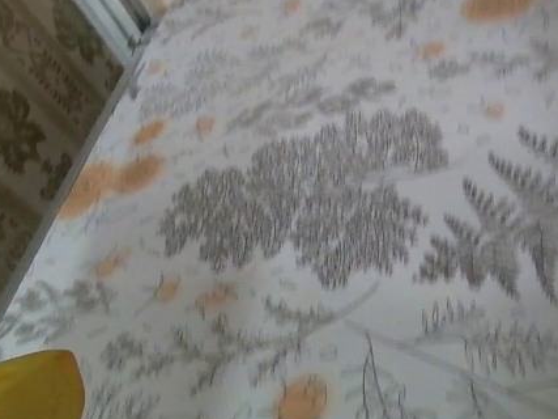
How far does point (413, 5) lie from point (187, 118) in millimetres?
166

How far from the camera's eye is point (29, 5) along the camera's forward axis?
1.432 ft

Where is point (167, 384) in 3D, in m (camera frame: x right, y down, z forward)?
(-0.046, 0.072, 0.220)

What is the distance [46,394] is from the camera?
0.296 feet

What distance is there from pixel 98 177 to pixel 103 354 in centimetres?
13.4

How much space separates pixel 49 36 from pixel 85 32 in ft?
0.159

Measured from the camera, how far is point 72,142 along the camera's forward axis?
46.1 cm

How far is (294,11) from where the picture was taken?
37.8cm

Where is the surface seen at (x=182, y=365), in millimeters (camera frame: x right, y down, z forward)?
(-40, 66, 222)

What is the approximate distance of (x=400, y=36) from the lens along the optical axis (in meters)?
0.306

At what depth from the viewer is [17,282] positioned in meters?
0.318

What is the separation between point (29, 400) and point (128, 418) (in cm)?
14.3

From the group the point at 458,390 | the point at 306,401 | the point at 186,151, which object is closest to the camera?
the point at 458,390

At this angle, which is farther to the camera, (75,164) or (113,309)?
(75,164)

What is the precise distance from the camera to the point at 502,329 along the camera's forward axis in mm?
176

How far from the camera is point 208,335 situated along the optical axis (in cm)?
22.6

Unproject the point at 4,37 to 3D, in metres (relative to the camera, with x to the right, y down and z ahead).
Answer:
(-0.215, -0.135, 0.411)

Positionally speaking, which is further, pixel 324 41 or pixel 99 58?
pixel 99 58

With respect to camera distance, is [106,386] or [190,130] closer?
[106,386]

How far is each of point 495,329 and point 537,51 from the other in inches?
6.20

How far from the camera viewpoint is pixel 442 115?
25.1 centimetres

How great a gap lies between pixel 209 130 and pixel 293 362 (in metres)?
0.170

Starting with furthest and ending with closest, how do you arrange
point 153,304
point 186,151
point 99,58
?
point 99,58 → point 186,151 → point 153,304
